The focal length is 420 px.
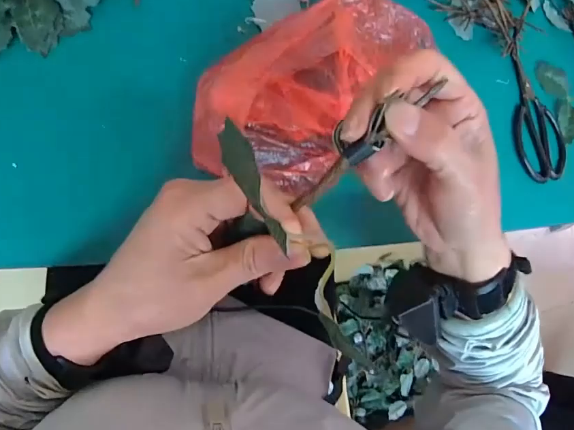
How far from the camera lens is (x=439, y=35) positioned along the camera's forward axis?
1.312ft

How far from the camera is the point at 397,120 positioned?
17.8cm

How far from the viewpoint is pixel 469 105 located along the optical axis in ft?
0.64

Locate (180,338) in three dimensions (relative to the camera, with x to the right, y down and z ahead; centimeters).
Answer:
(-9.2, 11.0, 35.2)

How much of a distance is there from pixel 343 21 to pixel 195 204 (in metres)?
0.25

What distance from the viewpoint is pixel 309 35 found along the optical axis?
0.33 meters

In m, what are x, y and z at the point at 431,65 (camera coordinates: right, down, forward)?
(0.072, -0.071, 0.186)

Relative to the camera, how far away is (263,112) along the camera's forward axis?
0.32 meters

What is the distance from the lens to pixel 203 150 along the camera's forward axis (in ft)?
0.96

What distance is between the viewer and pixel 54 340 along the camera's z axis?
207 millimetres

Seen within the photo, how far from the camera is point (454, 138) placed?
18.1 cm

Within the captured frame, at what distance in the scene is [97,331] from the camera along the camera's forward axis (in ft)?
0.66

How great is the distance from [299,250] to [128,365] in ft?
0.48

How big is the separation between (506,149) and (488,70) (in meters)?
0.09

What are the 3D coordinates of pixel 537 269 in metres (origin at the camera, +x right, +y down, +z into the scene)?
(1.059, 0.224, 1.514)
